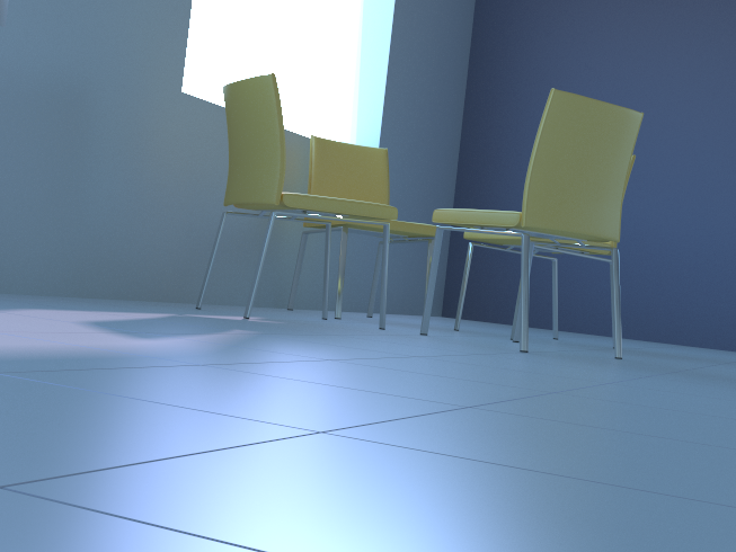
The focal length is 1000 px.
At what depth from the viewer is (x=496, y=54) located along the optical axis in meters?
5.51

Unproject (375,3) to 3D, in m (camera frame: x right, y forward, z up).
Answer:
(0.04, 4.76, 1.30)

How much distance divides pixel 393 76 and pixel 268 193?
2.07 meters

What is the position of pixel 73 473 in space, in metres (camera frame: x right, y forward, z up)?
(-0.18, 0.61, -0.12)

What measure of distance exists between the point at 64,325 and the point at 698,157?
3.90m

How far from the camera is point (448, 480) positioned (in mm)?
706

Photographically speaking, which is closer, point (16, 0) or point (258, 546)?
point (258, 546)

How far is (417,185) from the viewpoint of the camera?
5.13 meters

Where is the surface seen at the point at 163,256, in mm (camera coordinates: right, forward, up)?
(-683, 3392, 67)

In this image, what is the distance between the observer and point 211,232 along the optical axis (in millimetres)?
3614

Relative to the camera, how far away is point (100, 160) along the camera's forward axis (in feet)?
10.1

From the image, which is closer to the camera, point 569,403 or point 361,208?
point 569,403

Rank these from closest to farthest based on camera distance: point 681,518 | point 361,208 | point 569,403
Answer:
point 681,518
point 569,403
point 361,208

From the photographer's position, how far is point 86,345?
148cm

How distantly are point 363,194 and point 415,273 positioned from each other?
1.27 meters

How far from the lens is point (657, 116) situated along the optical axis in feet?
16.7

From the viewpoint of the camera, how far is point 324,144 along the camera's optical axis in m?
3.96

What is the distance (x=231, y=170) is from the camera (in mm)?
3109

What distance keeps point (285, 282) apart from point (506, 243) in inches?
38.3

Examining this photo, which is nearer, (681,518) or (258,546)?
(258,546)

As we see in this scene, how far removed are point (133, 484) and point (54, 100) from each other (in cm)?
250

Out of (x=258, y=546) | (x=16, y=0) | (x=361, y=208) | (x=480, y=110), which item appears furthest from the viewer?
(x=480, y=110)

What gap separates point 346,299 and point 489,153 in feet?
4.71
